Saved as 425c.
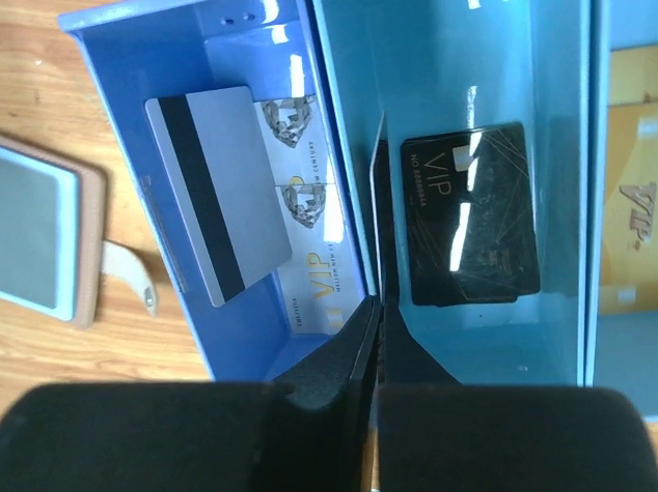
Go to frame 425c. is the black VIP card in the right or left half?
Right.

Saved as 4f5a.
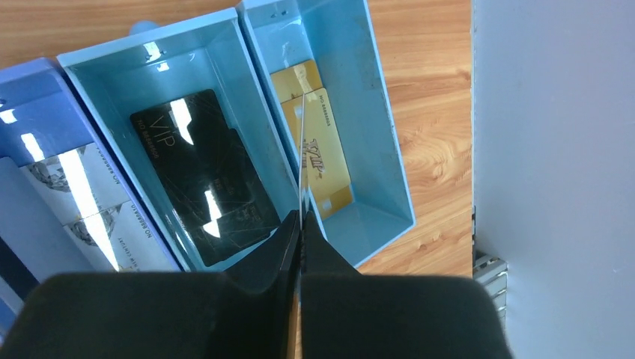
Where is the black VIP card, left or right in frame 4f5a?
Left.

